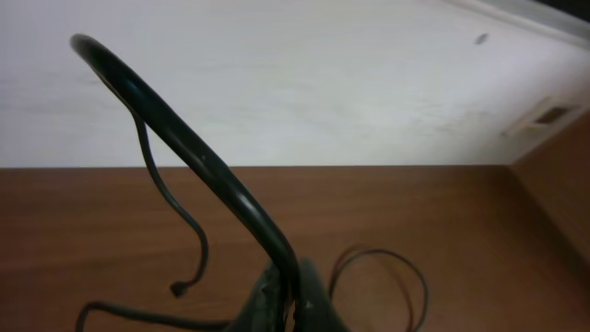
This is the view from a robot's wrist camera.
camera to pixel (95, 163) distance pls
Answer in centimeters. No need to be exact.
~46 cm
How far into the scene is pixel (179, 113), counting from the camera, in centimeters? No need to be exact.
~43 cm
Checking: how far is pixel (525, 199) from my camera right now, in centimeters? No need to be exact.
~86 cm
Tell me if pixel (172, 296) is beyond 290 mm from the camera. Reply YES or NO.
YES
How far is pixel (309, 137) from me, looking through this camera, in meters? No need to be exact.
~0.56 m
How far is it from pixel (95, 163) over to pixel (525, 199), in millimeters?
~1063 mm
